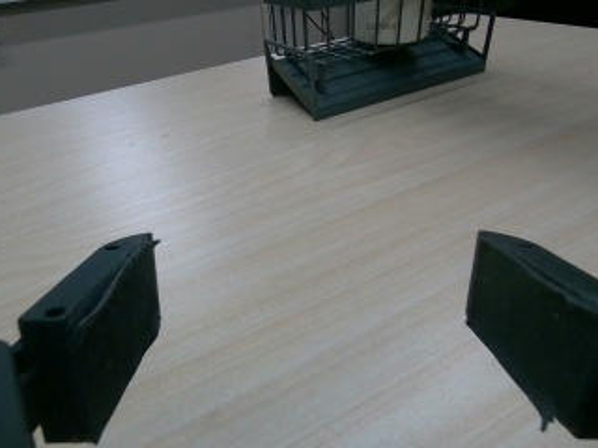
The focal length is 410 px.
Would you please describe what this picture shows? Two dark gripper fingers reach over a pale wood-grain surface, with a dark wire rack holding a light-coloured object near the top.
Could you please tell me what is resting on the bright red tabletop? The tabletop is actually light wood-coloured, with a dark wire rack on it.
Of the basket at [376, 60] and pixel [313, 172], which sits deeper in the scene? the basket at [376, 60]
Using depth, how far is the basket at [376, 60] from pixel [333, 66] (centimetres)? 5.0 cm
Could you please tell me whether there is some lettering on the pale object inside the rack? Yes, there is some lettering.
